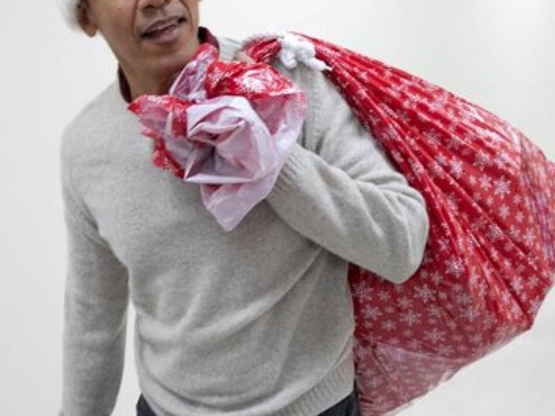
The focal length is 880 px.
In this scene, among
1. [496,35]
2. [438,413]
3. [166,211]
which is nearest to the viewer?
[166,211]

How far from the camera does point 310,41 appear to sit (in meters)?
1.23

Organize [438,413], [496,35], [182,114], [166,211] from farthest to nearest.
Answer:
[496,35], [438,413], [166,211], [182,114]

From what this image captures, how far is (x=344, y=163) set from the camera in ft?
3.79

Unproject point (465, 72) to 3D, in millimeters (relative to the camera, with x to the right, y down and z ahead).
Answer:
(990, -722, 4789)

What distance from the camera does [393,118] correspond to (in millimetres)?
1235

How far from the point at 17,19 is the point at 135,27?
3.11 ft

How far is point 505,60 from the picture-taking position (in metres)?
5.47

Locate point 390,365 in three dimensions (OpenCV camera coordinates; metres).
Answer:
(0.17, 0.23, 1.36)

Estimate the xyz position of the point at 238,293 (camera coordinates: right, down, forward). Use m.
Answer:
(-0.05, 0.11, 1.16)

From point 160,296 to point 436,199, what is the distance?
1.30 ft

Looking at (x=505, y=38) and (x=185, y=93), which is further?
(x=505, y=38)

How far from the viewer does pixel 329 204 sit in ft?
3.39

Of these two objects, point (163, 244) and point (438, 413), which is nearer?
point (163, 244)

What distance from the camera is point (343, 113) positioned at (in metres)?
1.20

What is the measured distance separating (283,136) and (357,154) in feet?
0.63

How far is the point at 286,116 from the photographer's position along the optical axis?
1.01 m

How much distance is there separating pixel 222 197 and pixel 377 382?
53 cm

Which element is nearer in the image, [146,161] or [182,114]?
[182,114]

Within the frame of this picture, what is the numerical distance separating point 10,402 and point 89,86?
809 millimetres

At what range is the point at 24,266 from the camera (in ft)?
6.86

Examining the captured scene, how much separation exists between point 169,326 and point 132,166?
0.23 m

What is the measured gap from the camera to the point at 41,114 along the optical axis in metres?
2.08
